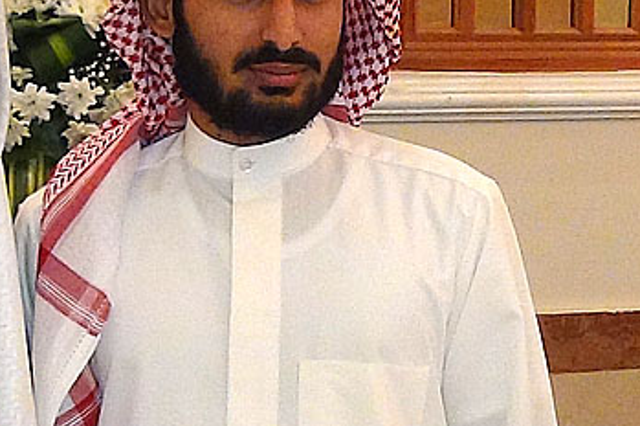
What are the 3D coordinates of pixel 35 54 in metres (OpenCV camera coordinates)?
(-0.42, -0.24, 2.51)

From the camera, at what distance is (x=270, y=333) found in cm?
214

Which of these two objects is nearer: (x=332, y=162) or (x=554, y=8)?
(x=332, y=162)

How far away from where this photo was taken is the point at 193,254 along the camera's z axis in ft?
7.28

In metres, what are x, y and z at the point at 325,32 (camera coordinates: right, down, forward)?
(0.01, -0.23, 2.18)

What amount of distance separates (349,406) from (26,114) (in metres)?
0.71

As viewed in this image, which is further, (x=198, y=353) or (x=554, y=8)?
(x=554, y=8)

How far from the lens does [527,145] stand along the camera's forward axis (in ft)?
13.6

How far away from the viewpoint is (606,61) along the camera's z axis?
4.28m

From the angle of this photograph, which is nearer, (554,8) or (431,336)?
(431,336)

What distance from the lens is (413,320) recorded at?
2142mm

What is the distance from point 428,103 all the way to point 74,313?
1950 mm

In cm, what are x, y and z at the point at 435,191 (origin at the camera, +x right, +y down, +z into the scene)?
(15, -3, 222)

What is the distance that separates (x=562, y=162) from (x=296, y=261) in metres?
2.09

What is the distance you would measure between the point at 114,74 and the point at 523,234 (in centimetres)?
182

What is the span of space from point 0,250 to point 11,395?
18 cm

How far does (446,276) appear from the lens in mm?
2171

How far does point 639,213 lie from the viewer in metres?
4.27

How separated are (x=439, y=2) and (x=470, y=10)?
0.25ft

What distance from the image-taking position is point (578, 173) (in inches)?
165

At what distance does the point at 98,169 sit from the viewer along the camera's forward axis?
7.31 feet
